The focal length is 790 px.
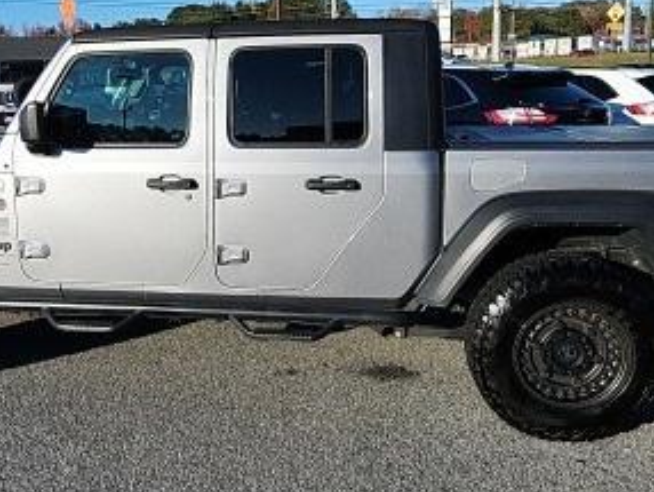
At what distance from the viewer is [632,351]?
3673mm

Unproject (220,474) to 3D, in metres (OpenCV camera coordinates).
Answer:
(-0.46, 0.97, 3.36)

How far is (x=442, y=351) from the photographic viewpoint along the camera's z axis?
192 inches

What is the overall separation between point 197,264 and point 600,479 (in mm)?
2024

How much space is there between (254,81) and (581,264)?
1.73 metres

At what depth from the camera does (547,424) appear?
3696 millimetres

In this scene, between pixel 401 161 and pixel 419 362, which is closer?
pixel 401 161

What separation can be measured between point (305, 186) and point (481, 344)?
1.08 metres

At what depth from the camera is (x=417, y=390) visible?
426cm

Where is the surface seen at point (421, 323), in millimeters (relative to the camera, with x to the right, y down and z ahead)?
(458, 379, 3924)

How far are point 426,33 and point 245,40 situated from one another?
2.83ft

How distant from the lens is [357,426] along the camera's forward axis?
382cm

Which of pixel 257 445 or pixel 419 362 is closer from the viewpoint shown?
pixel 257 445

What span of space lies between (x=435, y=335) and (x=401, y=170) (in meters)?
0.84

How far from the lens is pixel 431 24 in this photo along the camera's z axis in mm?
3745

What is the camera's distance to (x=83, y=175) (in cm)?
378

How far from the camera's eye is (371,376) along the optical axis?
4.43 metres

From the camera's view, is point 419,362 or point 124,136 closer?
point 124,136

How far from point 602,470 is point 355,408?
1173mm

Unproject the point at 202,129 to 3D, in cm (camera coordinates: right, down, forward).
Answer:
(-60, -56, 373)

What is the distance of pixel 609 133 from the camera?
4185 mm
